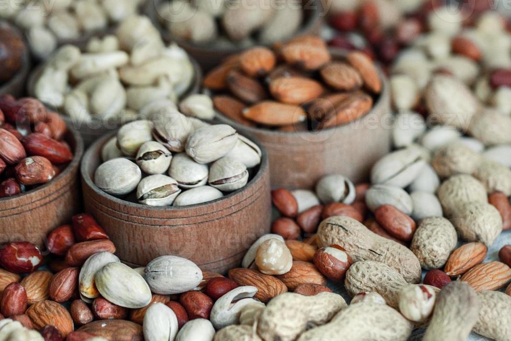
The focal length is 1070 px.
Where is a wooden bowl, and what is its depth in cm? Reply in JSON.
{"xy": [181, 224], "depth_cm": 34.5}
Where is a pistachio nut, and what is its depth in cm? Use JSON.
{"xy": [399, 168], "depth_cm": 39.5}
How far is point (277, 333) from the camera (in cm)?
32.0
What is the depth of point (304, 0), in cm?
47.0
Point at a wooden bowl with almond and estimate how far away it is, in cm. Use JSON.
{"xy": [306, 108], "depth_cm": 39.7}
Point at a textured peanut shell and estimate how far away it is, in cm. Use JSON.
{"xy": [349, 337], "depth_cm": 32.0}
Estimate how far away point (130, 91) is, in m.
0.409
